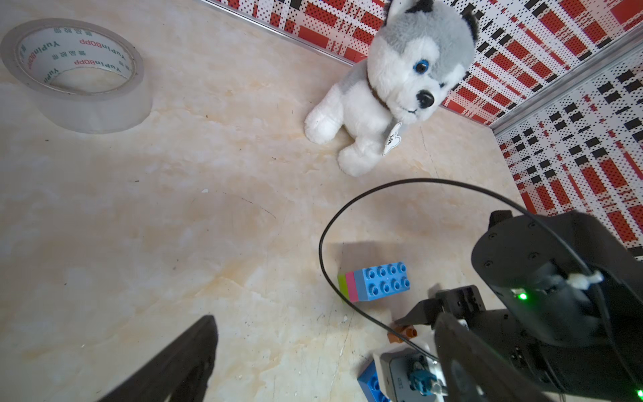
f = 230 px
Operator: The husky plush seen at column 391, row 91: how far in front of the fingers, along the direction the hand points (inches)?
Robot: 8.8 in
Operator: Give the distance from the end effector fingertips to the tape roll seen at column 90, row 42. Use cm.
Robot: 34.8 cm
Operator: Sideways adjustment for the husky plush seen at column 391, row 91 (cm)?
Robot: right 7.7 cm
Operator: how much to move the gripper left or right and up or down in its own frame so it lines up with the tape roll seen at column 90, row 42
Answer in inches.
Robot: left 9.7 in, up 4.6 in
